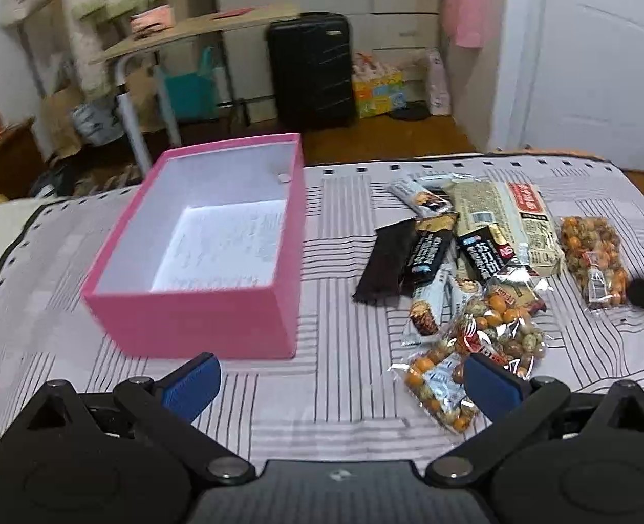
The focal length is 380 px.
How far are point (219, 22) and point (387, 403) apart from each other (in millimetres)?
1017

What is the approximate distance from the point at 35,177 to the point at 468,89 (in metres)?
1.79

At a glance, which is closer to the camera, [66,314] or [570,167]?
[66,314]

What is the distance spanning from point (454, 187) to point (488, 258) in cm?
14.5

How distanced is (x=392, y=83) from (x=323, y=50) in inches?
17.36

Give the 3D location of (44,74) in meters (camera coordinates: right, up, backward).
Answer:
(-1.392, 0.932, -1.353)

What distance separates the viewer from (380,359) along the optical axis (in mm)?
370

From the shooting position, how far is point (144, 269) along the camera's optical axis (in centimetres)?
46.0

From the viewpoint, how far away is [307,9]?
148.3 centimetres

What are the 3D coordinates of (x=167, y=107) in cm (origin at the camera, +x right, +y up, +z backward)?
(-58.4, 57.6, -127.3)

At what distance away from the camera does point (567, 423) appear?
7.9cm

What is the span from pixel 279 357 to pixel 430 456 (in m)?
0.18

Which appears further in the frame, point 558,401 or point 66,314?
point 66,314

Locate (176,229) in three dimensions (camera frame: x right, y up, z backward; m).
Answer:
(-0.223, 0.049, -0.556)

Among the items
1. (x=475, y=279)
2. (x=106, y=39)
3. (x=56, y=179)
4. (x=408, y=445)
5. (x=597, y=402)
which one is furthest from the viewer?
(x=106, y=39)

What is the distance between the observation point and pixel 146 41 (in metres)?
0.85

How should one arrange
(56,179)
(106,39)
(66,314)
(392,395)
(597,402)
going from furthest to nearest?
(106,39)
(56,179)
(66,314)
(392,395)
(597,402)

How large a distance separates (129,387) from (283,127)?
180.1cm

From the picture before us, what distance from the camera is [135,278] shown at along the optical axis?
1.423ft

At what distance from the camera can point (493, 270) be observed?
0.39 metres

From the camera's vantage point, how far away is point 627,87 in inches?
43.24

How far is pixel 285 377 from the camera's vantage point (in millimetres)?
365

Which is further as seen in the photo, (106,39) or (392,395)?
(106,39)
